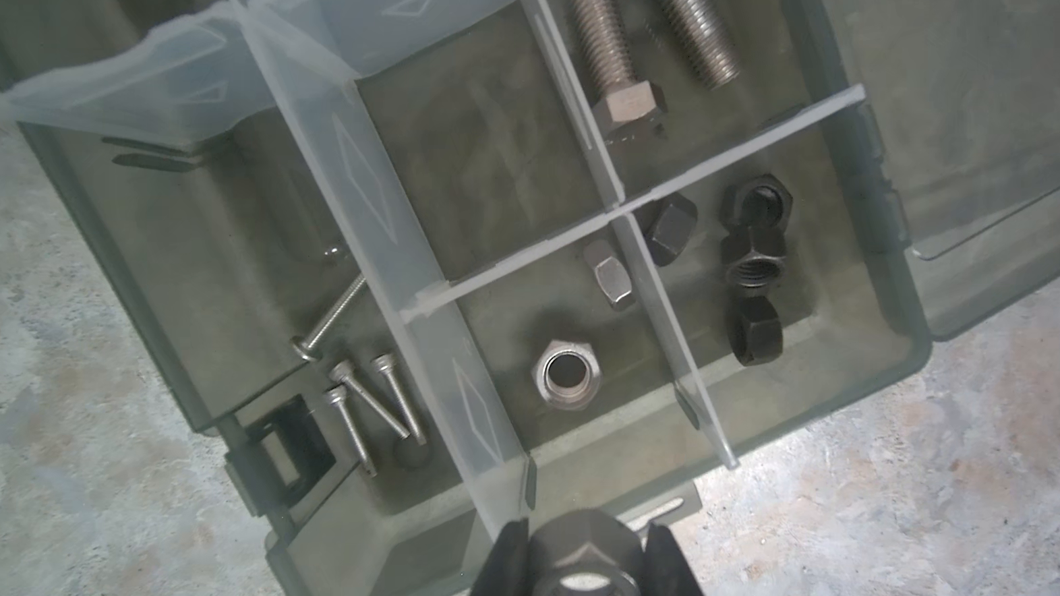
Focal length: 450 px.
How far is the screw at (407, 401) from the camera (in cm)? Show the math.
Real size ≈ 3.2 cm
Edges: (381, 355), (424, 431)
Size in the image = sqrt((424 - 381)^2 + (431 - 355)^2) = 87 px
Distance from the camera = focal length * real size / size in the image = 450 * 3.2 / 87 = 16.6 cm
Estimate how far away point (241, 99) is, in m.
0.141
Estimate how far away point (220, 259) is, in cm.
15.9
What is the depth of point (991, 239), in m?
0.175
